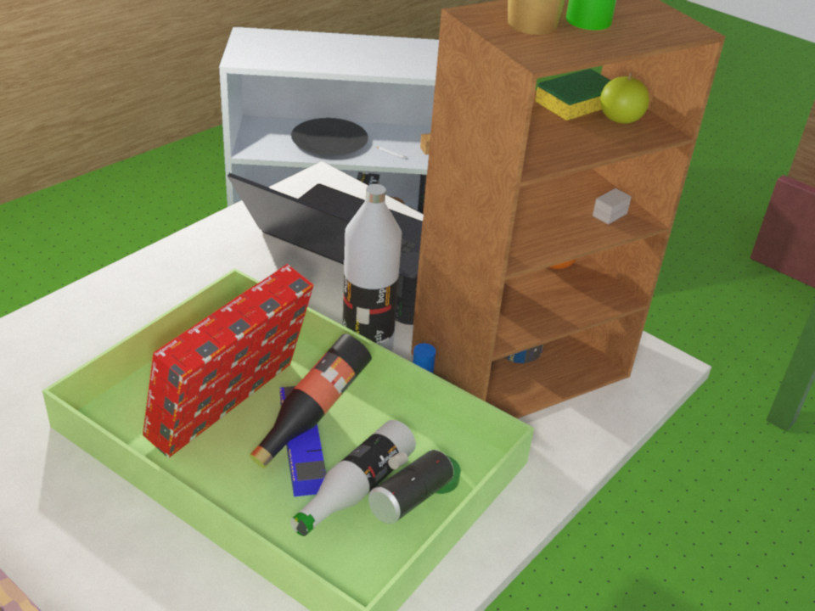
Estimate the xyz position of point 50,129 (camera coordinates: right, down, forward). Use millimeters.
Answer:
(-1312, -647, 3600)

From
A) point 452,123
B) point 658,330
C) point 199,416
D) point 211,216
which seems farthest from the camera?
point 658,330

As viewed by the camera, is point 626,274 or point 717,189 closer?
point 626,274

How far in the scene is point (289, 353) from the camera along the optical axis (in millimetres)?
1578

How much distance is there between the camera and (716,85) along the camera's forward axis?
481.6 centimetres

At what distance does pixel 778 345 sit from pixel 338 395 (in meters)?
2.244

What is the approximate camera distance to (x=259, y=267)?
1.822m

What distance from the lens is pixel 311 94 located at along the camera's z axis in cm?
300.1

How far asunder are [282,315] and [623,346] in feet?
1.896

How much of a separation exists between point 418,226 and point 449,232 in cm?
51.9

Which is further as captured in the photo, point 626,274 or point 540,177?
point 626,274

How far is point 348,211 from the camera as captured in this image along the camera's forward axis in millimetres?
1968

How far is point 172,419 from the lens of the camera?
1.370 m

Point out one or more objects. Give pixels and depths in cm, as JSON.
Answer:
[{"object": "bottle", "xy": [356, 475], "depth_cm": 134.9}, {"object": "can", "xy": [410, 486], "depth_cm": 131.5}]

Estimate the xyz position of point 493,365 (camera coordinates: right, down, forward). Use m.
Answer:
(0.144, 0.100, 1.641)

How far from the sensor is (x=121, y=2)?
3.559m

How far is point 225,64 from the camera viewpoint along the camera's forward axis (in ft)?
8.773

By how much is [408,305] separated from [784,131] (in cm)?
337.5
